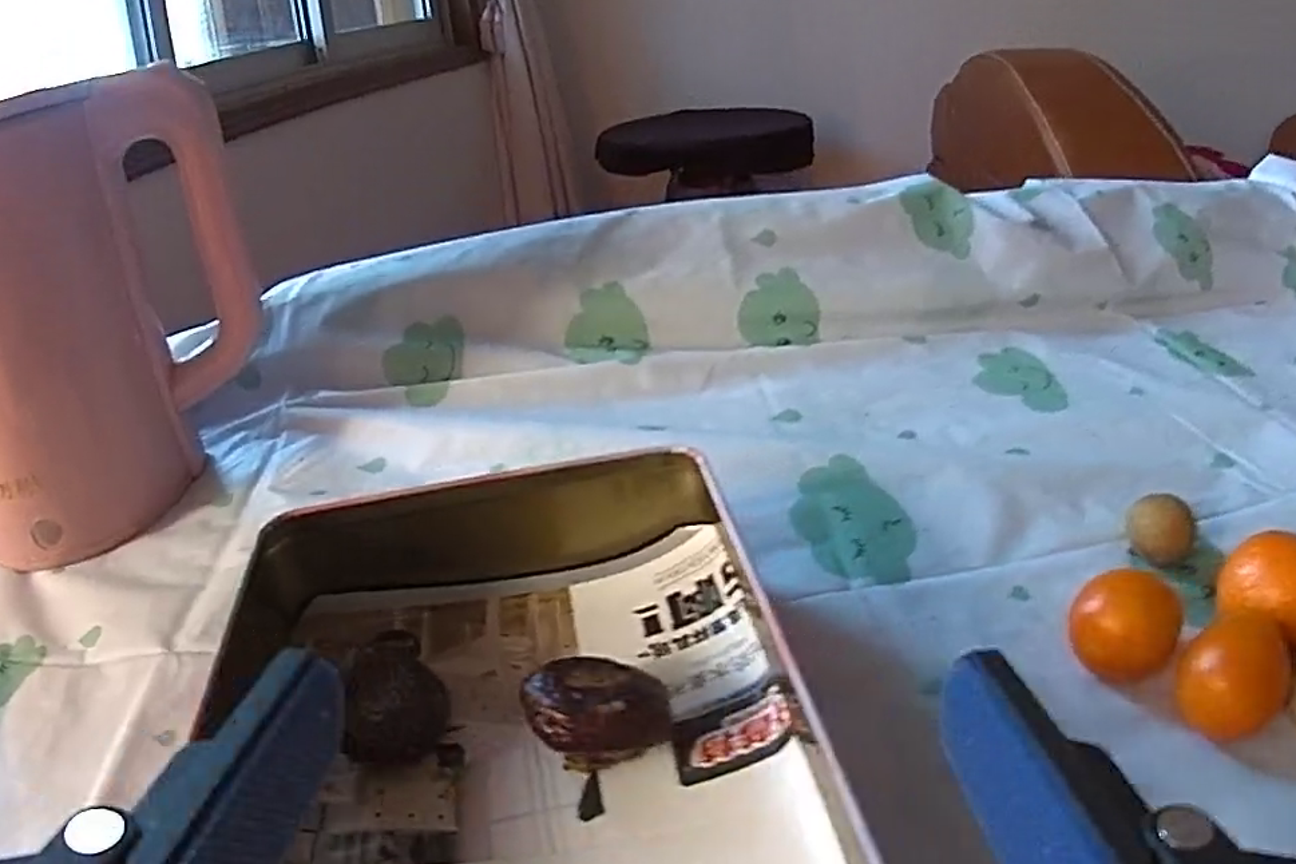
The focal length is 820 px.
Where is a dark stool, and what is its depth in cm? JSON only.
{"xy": [709, 151], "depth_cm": 196.1}
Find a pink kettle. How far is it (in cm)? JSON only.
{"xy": [55, 393], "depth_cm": 29.6}
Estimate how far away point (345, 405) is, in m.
0.398
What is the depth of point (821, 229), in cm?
44.3
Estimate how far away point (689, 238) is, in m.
0.444
